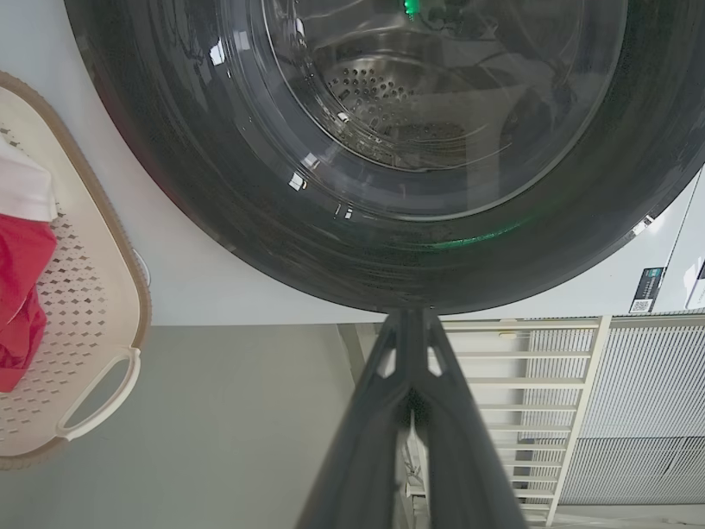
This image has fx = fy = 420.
Query: In terms of depth, which comes first from the camera: the point at (x=141, y=239) or the point at (x=532, y=215)?
Result: the point at (x=532, y=215)
Query: In terms of depth, which comes first from the camera: the point at (x=554, y=521) or the point at (x=620, y=35)?
Result: the point at (x=620, y=35)
Query: In terms of depth, which comes first from the camera: the point at (x=678, y=464) or the point at (x=603, y=18)?
Result: the point at (x=603, y=18)
Query: From this vantage point, how far off is the point at (x=28, y=35)? A rough figure will do.
Result: 0.36 meters
